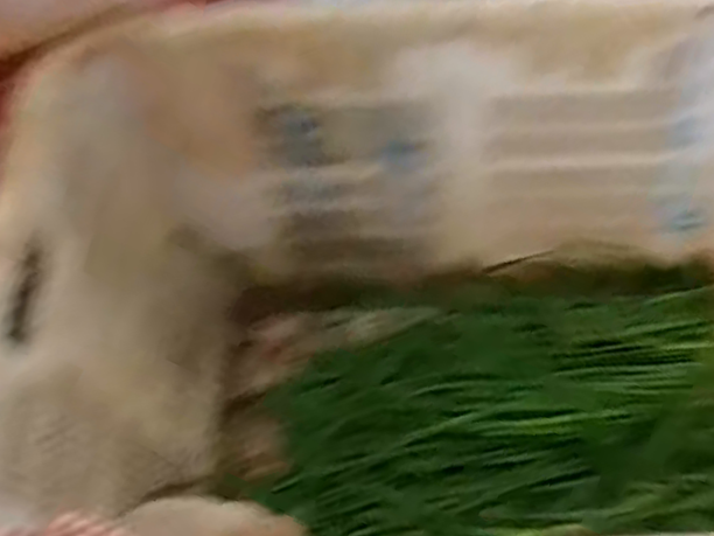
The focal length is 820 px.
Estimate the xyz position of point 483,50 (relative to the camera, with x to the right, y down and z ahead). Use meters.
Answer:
(0.109, -0.180, 0.703)

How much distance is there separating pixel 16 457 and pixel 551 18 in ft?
1.672

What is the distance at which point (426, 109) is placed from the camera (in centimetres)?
77.7

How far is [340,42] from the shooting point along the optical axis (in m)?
0.709

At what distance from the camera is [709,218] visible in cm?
80.5

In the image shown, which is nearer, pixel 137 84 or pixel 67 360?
pixel 67 360

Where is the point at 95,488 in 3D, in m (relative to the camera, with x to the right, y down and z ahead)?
(-0.199, 0.172, 0.658)

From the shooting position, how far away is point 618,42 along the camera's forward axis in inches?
26.81

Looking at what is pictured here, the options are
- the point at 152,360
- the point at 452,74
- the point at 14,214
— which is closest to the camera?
the point at 14,214

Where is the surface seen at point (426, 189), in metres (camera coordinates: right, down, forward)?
(0.075, -0.080, 0.872)

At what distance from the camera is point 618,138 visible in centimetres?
77.7

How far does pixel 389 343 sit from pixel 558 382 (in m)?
0.195

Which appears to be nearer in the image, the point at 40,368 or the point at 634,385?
the point at 40,368

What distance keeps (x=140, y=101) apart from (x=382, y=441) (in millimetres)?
370

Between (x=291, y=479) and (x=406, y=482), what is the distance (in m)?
0.117

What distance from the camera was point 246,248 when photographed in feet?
2.899

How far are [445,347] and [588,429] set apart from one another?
0.588 feet

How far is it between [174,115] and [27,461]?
0.360 metres

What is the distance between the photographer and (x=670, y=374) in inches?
28.61

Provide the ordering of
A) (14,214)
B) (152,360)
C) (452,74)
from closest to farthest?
(14,214)
(452,74)
(152,360)

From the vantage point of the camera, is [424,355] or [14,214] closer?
[14,214]

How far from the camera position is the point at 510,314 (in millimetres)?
847

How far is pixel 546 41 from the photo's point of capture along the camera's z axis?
68.8cm
